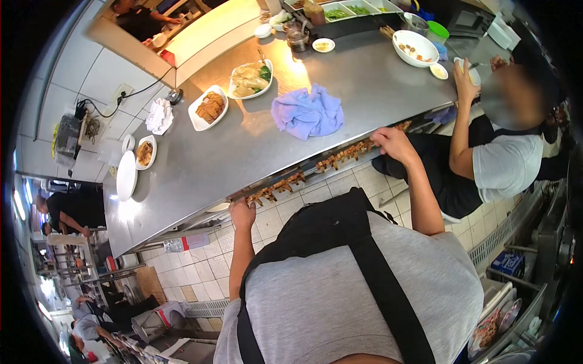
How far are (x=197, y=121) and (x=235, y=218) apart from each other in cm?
35.0

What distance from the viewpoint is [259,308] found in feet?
0.663

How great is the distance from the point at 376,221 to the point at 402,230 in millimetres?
39

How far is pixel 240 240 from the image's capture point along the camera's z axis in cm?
49.2

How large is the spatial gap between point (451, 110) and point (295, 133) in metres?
0.712

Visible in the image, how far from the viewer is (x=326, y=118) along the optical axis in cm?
46.5

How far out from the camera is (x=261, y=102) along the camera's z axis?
53.4cm

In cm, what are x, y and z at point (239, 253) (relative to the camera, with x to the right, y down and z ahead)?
(-15.6, 16.7, 46.8)

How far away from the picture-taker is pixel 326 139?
0.482 metres

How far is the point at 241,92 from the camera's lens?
1.636ft

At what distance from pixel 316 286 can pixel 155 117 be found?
0.818 m

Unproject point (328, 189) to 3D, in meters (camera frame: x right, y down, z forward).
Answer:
(0.213, -0.020, 1.280)

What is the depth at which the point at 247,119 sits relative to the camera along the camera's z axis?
54.3 cm

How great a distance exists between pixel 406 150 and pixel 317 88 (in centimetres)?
31.0

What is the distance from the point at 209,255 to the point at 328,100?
1.573m

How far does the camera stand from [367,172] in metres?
1.231

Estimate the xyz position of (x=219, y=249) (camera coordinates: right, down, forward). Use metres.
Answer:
(-0.681, 0.503, 1.479)

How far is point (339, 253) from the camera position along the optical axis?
224 mm
